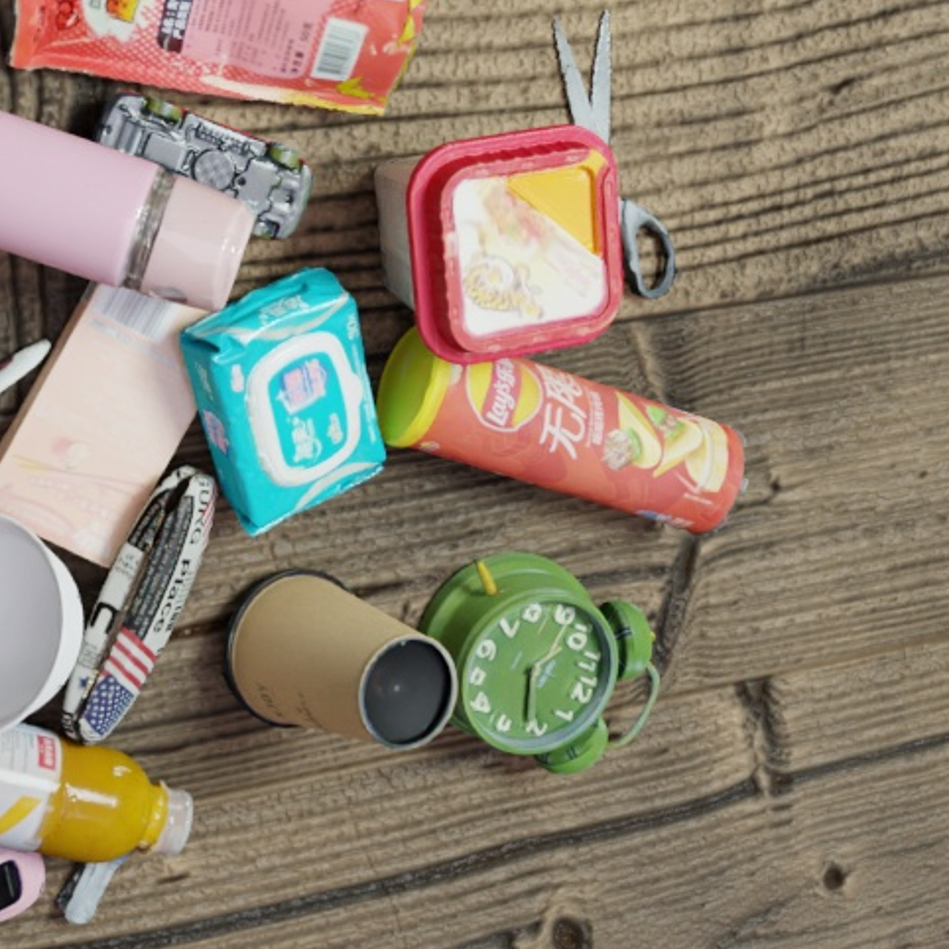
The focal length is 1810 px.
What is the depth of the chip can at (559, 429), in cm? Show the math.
Opposite edges: (380, 380), (743, 483)
True span parallel to the image plane ≈ 21.7 cm
Span in pixels = √((743 - 380)² + (483 - 380)²) = 377 px
Depth = focal length × true span / span in pixels = 1810 × 21.7 / 377 = 104.2 cm
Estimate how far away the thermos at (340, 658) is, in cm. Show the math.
Opposite edges: (226, 638), (457, 684)
True span parallel to the image plane ≈ 13.0 cm
Span in pixels = √((457 - 226)² + (684 - 638)²) = 236 px
Depth = focal length × true span / span in pixels = 1810 × 13.0 / 236 = 99.7 cm
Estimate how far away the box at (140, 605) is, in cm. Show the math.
Opposite edges: (206, 473), (73, 740)
True span parallel to the image plane ≈ 16.4 cm
Span in pixels = √((206 - 73)² + (740 - 473)²) = 298 px
Depth = focal length × true span / span in pixels = 1810 × 16.4 / 298 = 99.6 cm
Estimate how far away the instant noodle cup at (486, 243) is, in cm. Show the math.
Opposite edges: (384, 243), (621, 244)
True span parallel to the image plane ≈ 12.7 cm
Span in pixels = √((621 - 384)² + (244 - 243)²) = 237 px
Depth = focal length × true span / span in pixels = 1810 × 12.7 / 237 = 97.0 cm
